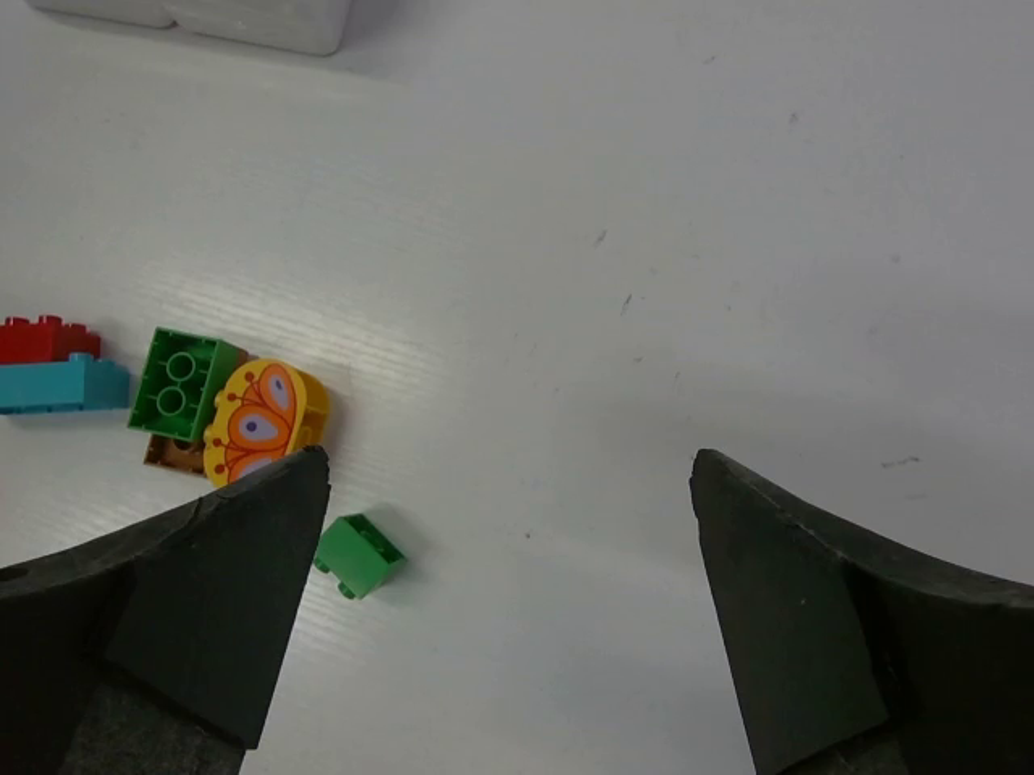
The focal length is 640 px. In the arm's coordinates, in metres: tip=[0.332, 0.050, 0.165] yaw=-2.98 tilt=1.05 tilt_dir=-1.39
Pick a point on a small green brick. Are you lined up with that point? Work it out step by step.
Small green brick: at (359, 554)
Going straight down, the gripper lands at: (534, 479)
Offset right in the picture ≈ -0.073 m
Offset up in the picture ≈ -0.033 m
Picture right, in the arm's axes = (cos(yaw), sin(yaw)) = (cos(-2.98), sin(-2.98)) = (-0.987, -0.161)
Picture up, in the arm's axes = (-sin(yaw), cos(yaw)) = (0.161, -0.987)
Move = offset right * picture right + offset up * picture up = -0.073 * (-0.987, -0.161) + (-0.033) * (0.161, -0.987) = (0.067, 0.044) m
Target = tip + move = (0.332, 0.050) + (0.067, 0.044) = (0.399, 0.094) m
Length of the move = sqrt(0.067^2 + 0.044^2) = 0.080 m
Lined up (within 0.02 m)? 0.080 >= 0.02, so no
